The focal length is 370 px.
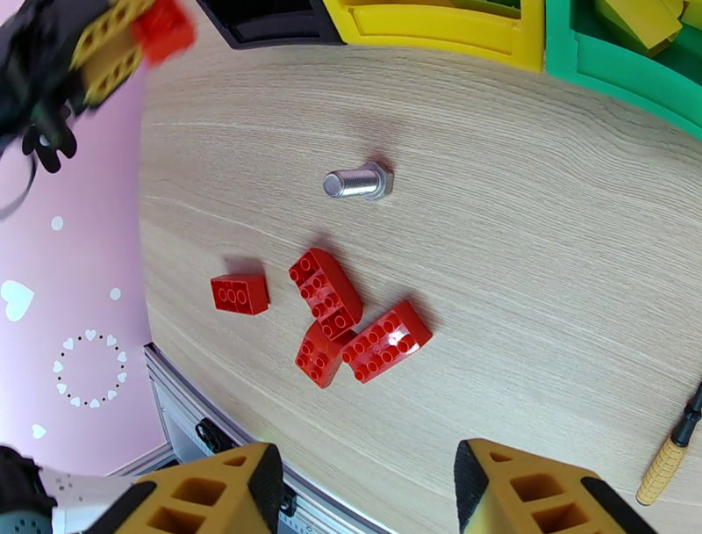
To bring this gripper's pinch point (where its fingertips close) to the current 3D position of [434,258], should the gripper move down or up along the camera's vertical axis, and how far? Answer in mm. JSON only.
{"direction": "up", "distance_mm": 60}

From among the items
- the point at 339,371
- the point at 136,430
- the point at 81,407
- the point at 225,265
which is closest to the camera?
the point at 339,371

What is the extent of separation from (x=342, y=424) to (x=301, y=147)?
0.24m

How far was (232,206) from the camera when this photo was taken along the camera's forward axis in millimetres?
336

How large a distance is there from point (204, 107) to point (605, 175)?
366 millimetres

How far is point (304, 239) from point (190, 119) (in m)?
0.21

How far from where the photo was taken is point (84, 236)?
453 mm

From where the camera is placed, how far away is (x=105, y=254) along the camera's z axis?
0.50 meters

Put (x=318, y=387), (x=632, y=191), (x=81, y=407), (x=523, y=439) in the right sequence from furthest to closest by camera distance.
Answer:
1. (x=81, y=407)
2. (x=318, y=387)
3. (x=523, y=439)
4. (x=632, y=191)

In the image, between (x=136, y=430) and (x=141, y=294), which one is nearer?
(x=141, y=294)

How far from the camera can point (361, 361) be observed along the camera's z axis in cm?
26.2

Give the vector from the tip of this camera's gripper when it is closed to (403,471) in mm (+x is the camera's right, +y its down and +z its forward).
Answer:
(33, 125, 206)

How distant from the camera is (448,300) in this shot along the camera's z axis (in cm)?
23.4

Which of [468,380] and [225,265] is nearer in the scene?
[468,380]

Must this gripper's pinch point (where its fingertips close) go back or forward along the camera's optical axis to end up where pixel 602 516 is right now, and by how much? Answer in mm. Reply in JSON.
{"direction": "back", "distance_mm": 44}

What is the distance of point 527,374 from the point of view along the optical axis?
213mm

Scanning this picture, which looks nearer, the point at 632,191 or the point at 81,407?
the point at 632,191

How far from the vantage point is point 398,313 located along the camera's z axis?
0.782 ft

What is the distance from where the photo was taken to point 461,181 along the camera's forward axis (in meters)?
0.21

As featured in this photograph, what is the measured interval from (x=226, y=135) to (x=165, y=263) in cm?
22.7

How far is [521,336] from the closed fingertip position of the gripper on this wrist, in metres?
0.15

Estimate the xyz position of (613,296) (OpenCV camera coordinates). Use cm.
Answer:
(14.1, 1.1, 17.2)

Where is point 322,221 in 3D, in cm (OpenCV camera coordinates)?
(-3.1, -4.1, 27.7)

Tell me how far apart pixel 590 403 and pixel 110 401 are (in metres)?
0.76

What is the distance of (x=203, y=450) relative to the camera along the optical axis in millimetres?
563

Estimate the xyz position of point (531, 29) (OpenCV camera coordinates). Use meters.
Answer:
(0.073, -0.108, 0.119)

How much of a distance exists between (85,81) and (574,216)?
0.29m
